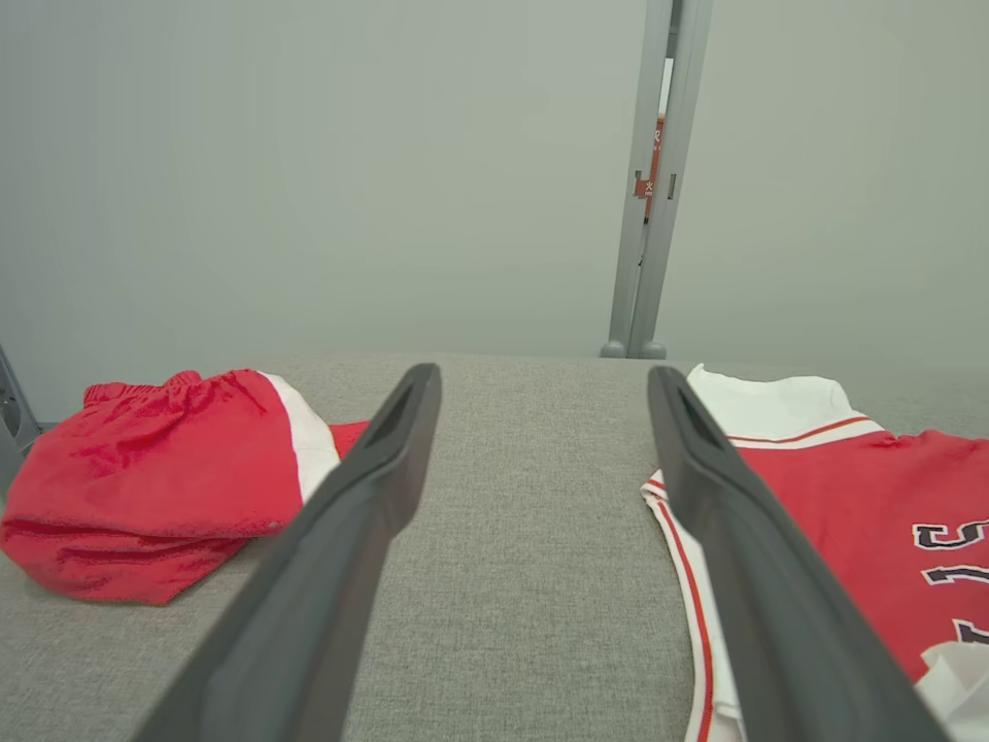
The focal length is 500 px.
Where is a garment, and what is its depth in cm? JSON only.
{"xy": [182, 467], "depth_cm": 27.3}
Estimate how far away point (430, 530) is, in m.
0.274
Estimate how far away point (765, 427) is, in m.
0.366
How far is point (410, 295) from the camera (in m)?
0.754
